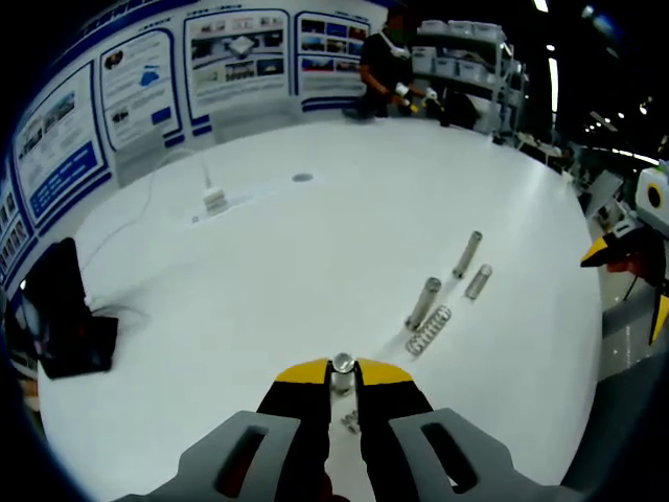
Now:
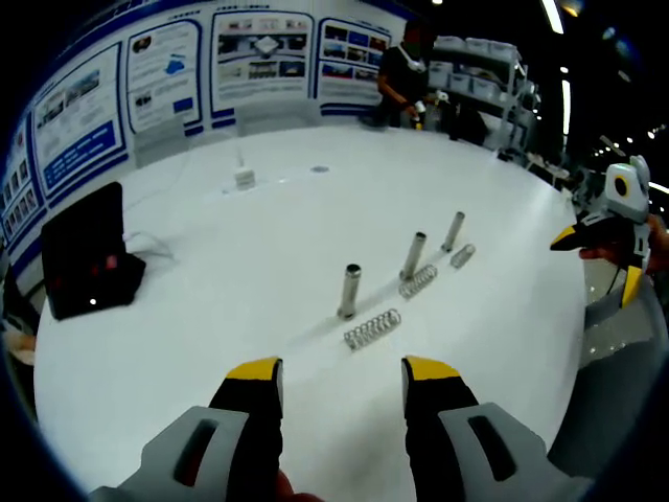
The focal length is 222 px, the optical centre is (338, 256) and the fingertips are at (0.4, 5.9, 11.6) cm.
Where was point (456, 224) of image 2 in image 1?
[471, 246]
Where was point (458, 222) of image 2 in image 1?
[474, 243]
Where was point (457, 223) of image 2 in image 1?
[473, 244]
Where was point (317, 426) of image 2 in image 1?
out of view
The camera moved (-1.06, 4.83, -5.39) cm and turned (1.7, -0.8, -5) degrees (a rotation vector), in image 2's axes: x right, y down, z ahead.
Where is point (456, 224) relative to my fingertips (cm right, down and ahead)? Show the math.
Same point in image 1: (471, 246)
Lens distortion: too large to triangulate
Depth by eye ≈ 24.9 cm
Right of the camera ≈ 14.8 cm
Down from the camera ≈ -4.0 cm
From the fingertips = (right, down, depth) − fingertips = (14.8, -4.0, 24.9) − (0.4, 5.9, 11.6) = (14.4, -9.9, 13.3) cm
Between the fingers? no
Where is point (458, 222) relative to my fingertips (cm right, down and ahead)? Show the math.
Same point in image 1: (474, 243)
Lens distortion: too large to triangulate
Depth by eye ≈ 24.6 cm
Right of the camera ≈ 15.0 cm
Down from the camera ≈ -4.3 cm
From the fingertips = (right, down, depth) − fingertips = (15.0, -4.3, 24.6) − (0.4, 5.9, 11.6) = (14.6, -10.2, 13.0) cm
Between the fingers? no
